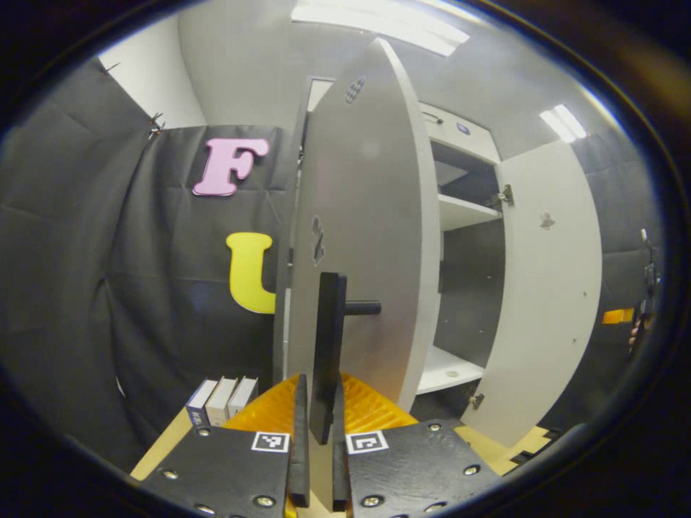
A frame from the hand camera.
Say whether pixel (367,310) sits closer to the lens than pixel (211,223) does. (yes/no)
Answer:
Yes
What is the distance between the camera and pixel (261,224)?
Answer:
Close to 41.0 cm.
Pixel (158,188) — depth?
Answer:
Approximately 35.1 cm.
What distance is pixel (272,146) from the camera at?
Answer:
Maybe 43.1 cm.
